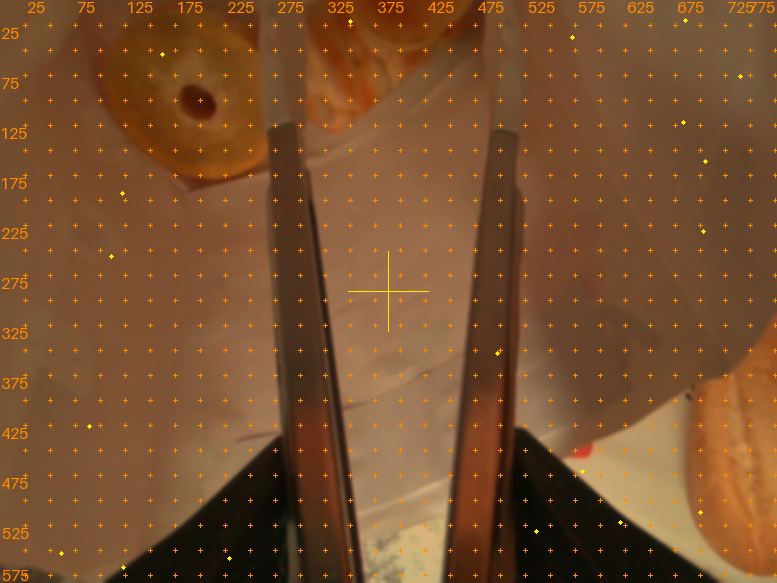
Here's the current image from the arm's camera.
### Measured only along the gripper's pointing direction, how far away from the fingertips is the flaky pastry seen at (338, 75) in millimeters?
About 184 millimetres

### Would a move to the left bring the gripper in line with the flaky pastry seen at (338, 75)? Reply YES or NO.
YES

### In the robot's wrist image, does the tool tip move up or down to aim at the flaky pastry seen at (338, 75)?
Up

